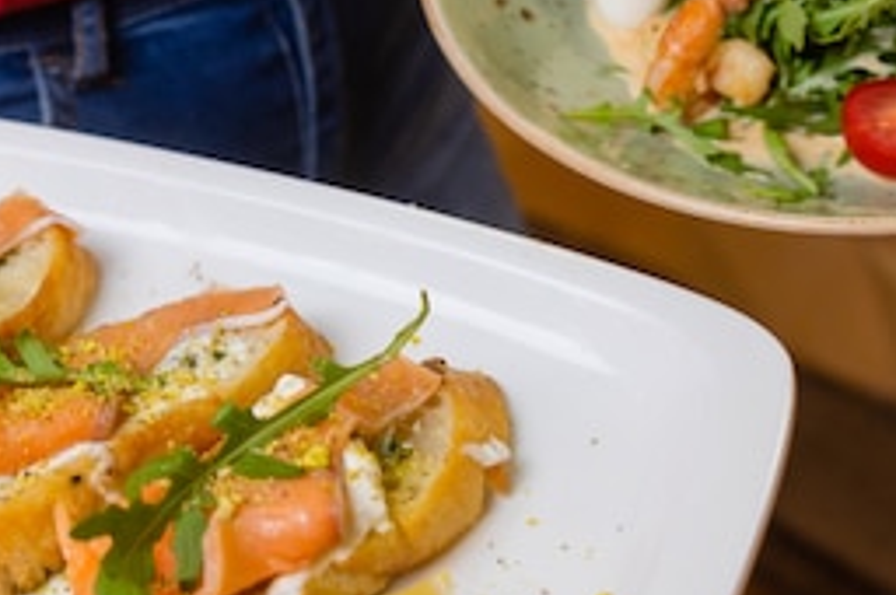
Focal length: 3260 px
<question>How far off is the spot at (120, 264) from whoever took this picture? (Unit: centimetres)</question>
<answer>83.0 cm</answer>
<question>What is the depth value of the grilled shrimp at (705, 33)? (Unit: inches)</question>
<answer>33.9 in</answer>
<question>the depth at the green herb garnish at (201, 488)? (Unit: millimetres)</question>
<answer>757 mm</answer>
